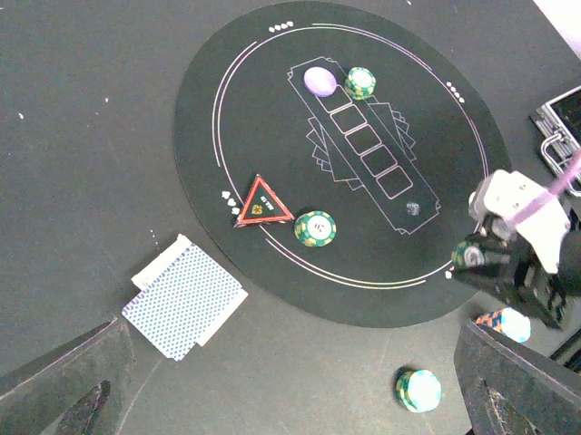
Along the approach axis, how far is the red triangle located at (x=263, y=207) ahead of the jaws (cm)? 29.2 centimetres.
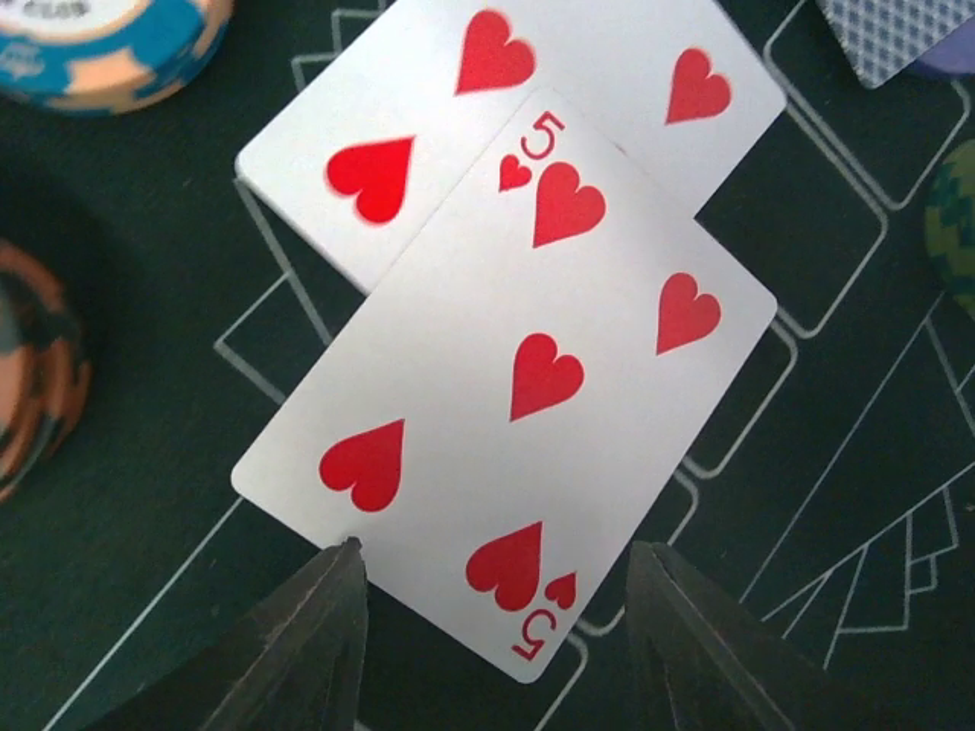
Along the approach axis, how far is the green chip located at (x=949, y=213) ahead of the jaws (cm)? 5.2 centimetres.
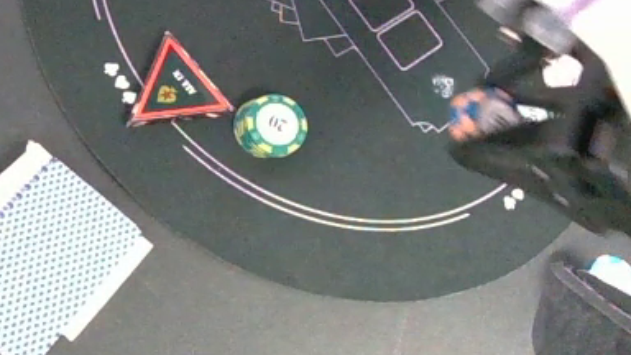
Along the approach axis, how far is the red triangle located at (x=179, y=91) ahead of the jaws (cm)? 29.3 centimetres.
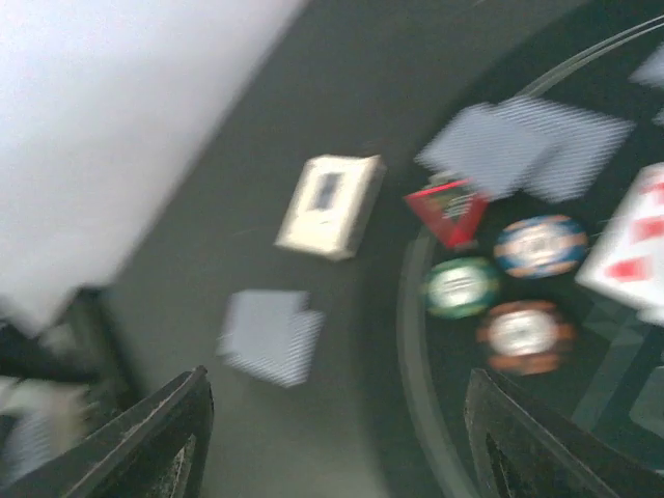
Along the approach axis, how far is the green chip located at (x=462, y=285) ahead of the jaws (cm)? 16.4 centimetres.
